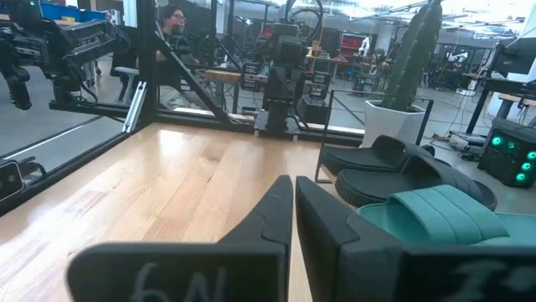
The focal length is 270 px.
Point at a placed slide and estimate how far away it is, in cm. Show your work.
Pixel: (365, 188)
Edges: (337, 180), (481, 183)
Size in pixels = √((481 - 337)² + (183 - 180)²) = 144 px
Real size ≈ 20.4 cm
Depth = focal length · real size / size in pixels = 270 · 20.4 / 144 = 38.2 cm
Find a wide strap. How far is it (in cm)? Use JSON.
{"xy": [456, 221], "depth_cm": 25.9}
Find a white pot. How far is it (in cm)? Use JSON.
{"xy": [397, 124], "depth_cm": 59.7}
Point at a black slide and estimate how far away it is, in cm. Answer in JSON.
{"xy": [383, 158], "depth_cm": 48.8}
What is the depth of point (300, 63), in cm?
58.1
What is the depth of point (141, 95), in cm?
72.9
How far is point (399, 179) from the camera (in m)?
0.41
